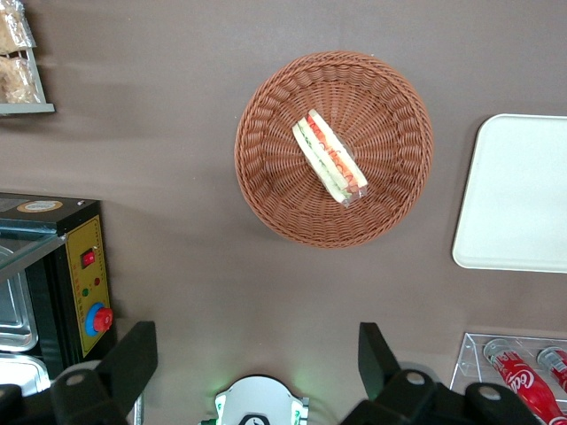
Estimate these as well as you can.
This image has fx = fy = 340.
Question: Edge to edge, how wide is the basket, in millimetres? Return JSON.
Answer: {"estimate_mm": 291}

Question: Which object, the basket or the sandwich, has more distance to the camera? Return JSON.
Answer: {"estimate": "basket"}

Question: The tray — depth, in millimetres? Return JSON.
Answer: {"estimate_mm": 573}

Question: Please give distance of the sandwich seen at (330,158) from the basket seen at (267,177). Give it in millimetres. Return JSON.
Answer: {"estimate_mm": 131}

